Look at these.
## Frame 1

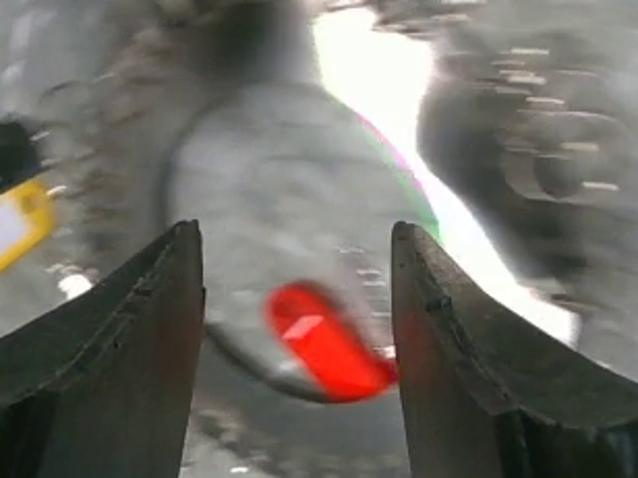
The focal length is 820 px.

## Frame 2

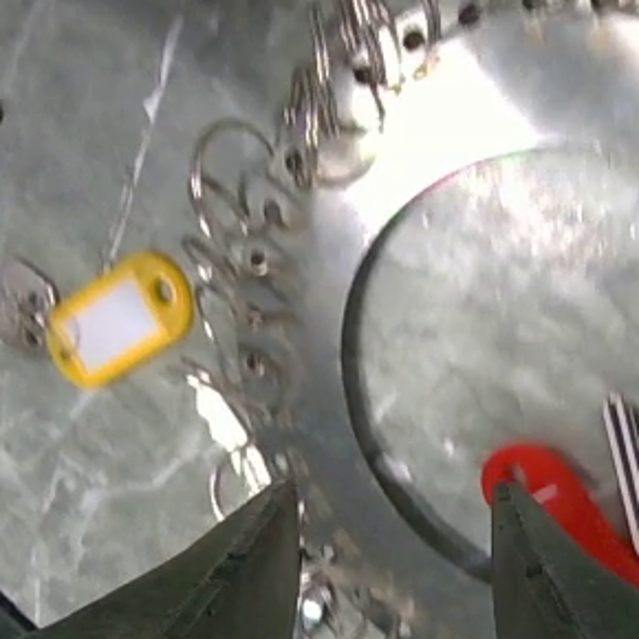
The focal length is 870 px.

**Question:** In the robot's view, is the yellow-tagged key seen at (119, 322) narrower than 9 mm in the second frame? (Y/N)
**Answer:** N.

